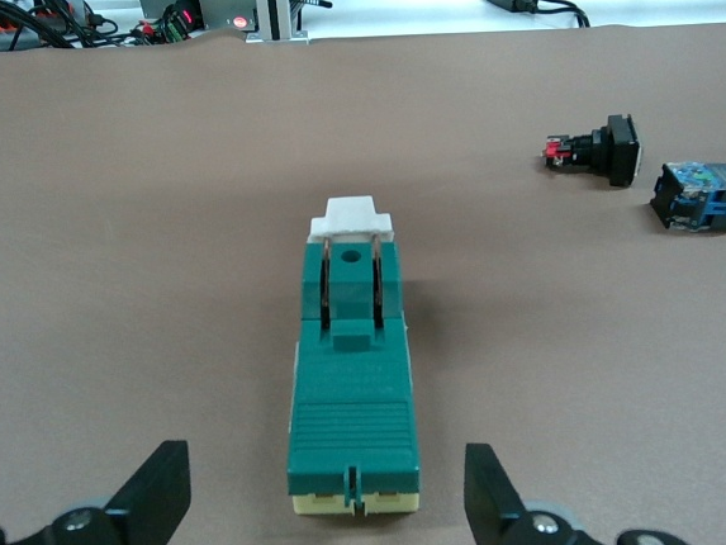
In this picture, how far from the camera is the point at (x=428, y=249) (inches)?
11.6in.
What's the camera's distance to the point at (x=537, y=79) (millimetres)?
527mm.
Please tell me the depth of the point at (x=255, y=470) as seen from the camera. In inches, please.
7.3in.
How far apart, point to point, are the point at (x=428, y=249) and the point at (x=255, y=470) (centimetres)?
16.3cm.
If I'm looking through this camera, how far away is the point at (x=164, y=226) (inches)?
12.5in.
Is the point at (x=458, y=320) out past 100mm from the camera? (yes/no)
Yes.
